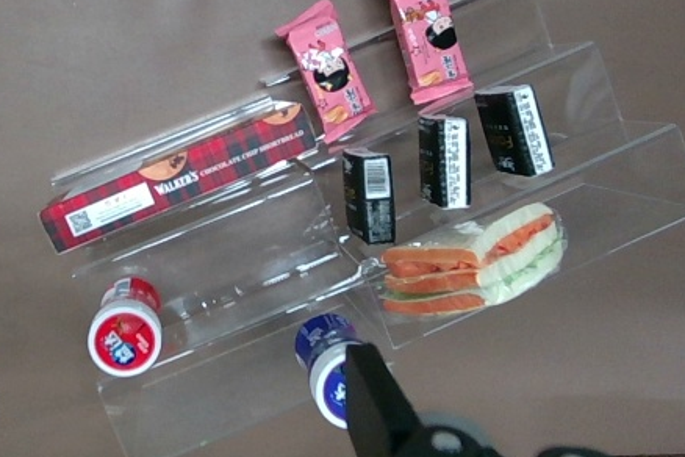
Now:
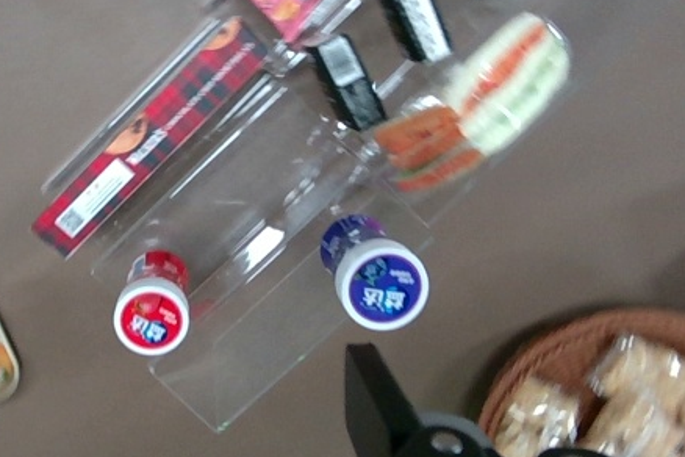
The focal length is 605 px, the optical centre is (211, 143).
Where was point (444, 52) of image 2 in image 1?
[462, 206]
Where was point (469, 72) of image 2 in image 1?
[491, 231]
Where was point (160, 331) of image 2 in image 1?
[128, 354]
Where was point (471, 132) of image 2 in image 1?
[484, 282]
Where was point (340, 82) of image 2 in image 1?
[369, 195]
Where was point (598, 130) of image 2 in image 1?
[547, 324]
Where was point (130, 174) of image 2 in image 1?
[151, 201]
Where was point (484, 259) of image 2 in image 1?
[412, 401]
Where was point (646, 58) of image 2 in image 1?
[605, 278]
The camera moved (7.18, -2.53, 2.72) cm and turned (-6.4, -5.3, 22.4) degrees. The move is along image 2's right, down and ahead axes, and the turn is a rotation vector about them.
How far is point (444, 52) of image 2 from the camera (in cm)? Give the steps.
In image 1: (462, 206)
Lens distortion: small
Corrected for the turn = (462, 206) rotated by (6.4, 5.3, -22.4) degrees = (522, 25)
Parallax in x = 522 - 444 = 78 px
Pixels from centre = 522 - 211 = 311 px
Depth = (focal length * move right - pixels from centre * move ahead) / parallax = (605 * 7.18 - 311 * 2.72) / 78 = (4343.9 - 845.92) / 78 = 3497.98 / 78 = 44.8 cm
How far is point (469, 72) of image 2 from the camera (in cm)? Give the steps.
In image 1: (491, 231)
Lens distortion: small
Corrected for the turn = (491, 231) rotated by (6.4, 5.3, -22.4) degrees = (561, 37)
Parallax in x = 561 - 469 = 92 px
Pixels from centre = 561 - 211 = 350 px
Depth = (focal length * move right - pixels from centre * move ahead) / parallax = (605 * 7.18 - 350 * 2.72) / 92 = (4343.9 - 952) / 92 = 3391.9 / 92 = 36.9 cm
